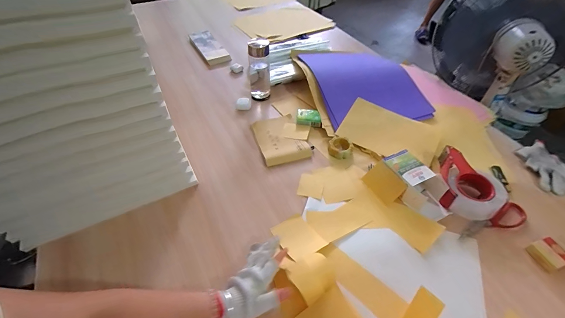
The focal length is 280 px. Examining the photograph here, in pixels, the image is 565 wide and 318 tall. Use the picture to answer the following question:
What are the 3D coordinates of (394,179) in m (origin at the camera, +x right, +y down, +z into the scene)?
(0.264, 0.049, 0.665)

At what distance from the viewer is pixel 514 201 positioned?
0.691 metres

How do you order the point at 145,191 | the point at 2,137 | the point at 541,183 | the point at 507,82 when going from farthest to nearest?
the point at 507,82
the point at 541,183
the point at 145,191
the point at 2,137

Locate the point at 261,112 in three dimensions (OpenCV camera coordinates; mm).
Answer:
(-71, -159, 954)

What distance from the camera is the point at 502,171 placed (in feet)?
2.477

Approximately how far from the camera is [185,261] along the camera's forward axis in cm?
58.6

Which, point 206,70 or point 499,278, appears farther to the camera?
point 206,70

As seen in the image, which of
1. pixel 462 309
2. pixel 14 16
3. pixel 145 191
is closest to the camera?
pixel 14 16

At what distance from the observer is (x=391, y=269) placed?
59.1 centimetres

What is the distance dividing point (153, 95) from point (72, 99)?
4.90 inches

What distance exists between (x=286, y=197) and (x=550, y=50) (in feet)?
2.713

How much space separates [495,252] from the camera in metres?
0.609

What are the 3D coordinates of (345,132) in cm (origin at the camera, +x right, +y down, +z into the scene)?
(18.5, -7.8, 83.8)

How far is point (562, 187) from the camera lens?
2.339ft

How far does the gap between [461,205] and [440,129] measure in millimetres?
278

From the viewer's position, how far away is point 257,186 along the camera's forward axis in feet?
2.353

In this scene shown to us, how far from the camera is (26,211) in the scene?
21.28 inches

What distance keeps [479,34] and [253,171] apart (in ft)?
6.761

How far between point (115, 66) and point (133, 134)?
13.2 cm

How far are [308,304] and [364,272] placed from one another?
4.69 inches

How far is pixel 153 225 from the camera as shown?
0.631m

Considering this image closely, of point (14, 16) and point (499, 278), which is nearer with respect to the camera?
point (14, 16)

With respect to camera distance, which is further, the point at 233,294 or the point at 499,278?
the point at 499,278
